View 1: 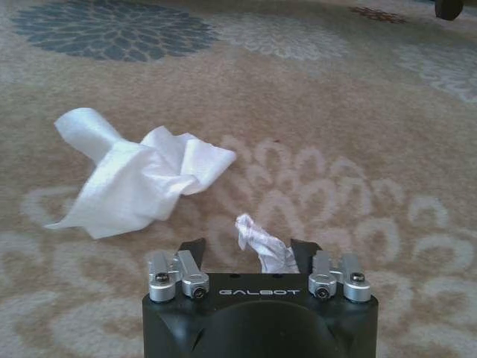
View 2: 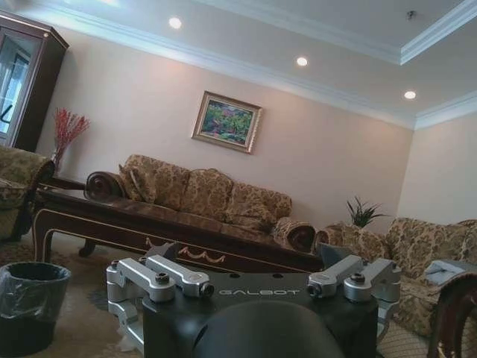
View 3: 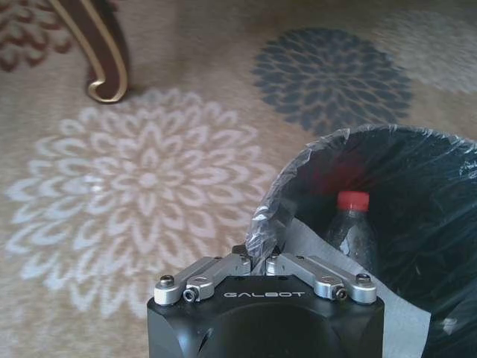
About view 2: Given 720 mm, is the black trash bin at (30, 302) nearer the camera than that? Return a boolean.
False
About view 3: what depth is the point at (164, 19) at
Around 743 mm.
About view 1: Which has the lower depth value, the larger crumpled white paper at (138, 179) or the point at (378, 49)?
The larger crumpled white paper at (138, 179).
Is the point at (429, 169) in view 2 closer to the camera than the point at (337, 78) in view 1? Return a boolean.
False
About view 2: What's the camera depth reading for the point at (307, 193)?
Around 3872 mm.
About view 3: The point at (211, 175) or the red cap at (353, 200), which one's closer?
The red cap at (353, 200).
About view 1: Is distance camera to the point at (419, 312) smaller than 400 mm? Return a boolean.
True
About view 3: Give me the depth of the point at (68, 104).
Around 588 mm.
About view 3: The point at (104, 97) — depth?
Around 583 mm.
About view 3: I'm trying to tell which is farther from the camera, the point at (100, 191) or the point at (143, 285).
The point at (100, 191).
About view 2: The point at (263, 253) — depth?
Around 1681 mm.
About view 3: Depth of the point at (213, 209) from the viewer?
Around 502 mm.
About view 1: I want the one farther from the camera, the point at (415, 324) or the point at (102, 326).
The point at (415, 324).
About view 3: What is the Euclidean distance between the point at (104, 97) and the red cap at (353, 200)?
Around 530 mm.
